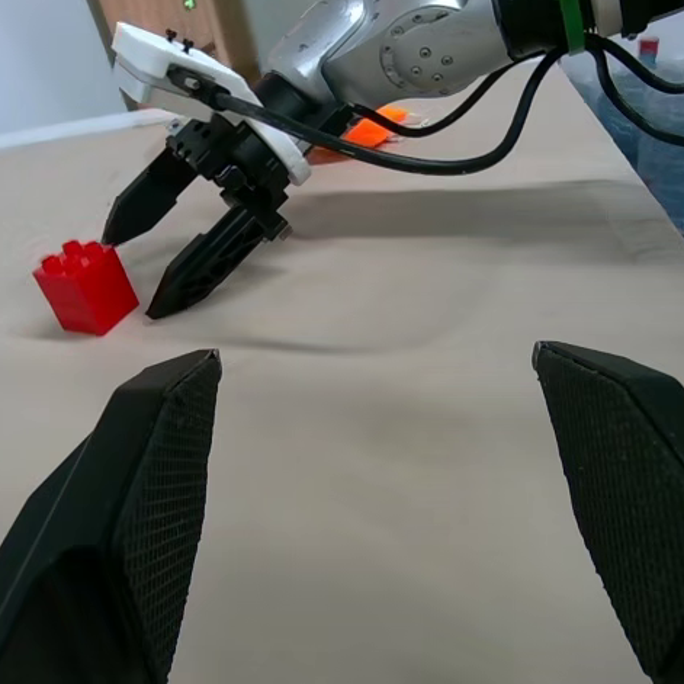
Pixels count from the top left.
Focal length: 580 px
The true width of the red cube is 4.2 cm.
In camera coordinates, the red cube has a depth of 28.3 cm.
